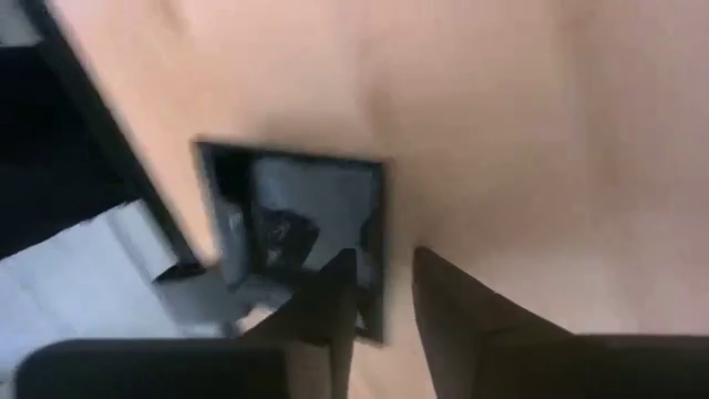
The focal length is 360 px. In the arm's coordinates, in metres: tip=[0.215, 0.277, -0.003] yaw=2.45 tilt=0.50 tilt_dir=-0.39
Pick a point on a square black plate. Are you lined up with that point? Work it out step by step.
Square black plate: pixel (299, 222)
Where the gripper would land: (386, 263)
Gap right in the image ≈ -0.023 m
Gap up in the image ≈ 0.014 m
Image right, in the arm's axes = (cos(yaw), sin(yaw)) = (cos(2.45), sin(2.45)) = (-0.770, 0.638)
Image up, in the arm's axes = (-sin(yaw), cos(yaw)) = (-0.638, -0.770)
Move = gap right × image right + gap up × image up = -0.023 × (-0.770, 0.638) + 0.014 × (-0.638, -0.770) = (0.009, -0.025) m
Target = tip + move = (0.215, 0.277) + (0.009, -0.025) = (0.224, 0.252) m
Length of the move = √(0.009² + (-0.025)²) = 0.027 m
Lined up (within 0.02 m)? 0.027 ≥ 0.02, so no
